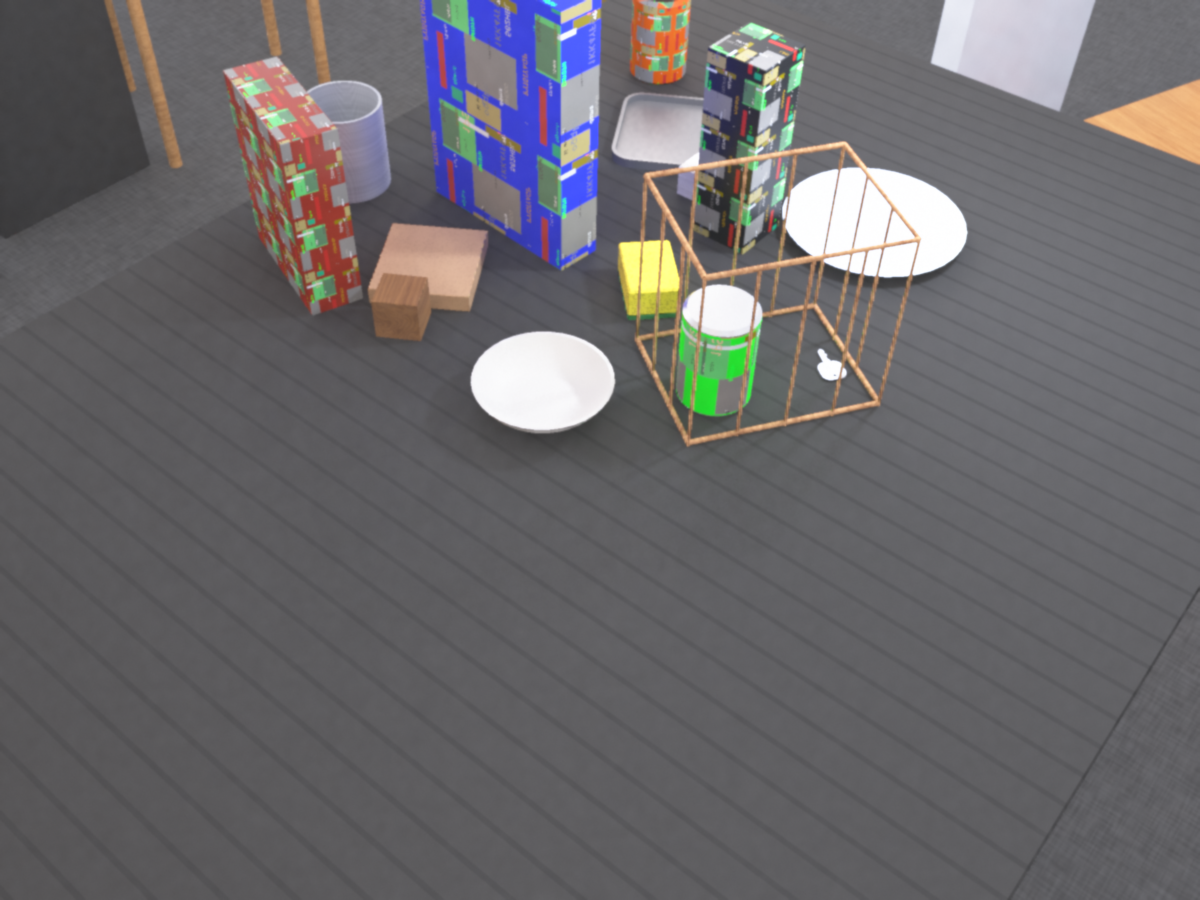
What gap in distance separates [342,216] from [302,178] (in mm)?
65

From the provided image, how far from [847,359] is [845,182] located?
0.31 m

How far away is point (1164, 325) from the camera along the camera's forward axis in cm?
132.7

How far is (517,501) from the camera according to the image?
1136 millimetres

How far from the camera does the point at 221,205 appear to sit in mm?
2775

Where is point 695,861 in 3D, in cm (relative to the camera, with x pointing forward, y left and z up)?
(89.9, -6.9, -29.7)

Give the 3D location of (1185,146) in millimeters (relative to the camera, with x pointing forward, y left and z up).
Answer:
(2174, -1022, 530)

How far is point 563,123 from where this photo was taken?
1240mm

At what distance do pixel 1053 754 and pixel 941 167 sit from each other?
81.2 cm

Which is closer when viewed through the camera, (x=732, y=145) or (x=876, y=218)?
(x=732, y=145)

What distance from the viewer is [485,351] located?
1276 millimetres

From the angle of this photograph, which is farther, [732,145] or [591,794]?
[732,145]

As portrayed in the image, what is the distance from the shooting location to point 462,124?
1.36 meters

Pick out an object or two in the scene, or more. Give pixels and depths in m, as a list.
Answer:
- block (401, 306): 1.254 m
- box (435, 261): 1.345 m

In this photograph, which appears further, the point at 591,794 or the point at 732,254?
the point at 732,254

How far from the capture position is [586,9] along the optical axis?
1.18 metres

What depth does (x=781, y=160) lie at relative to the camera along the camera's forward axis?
1359mm

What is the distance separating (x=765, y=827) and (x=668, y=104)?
100.2cm
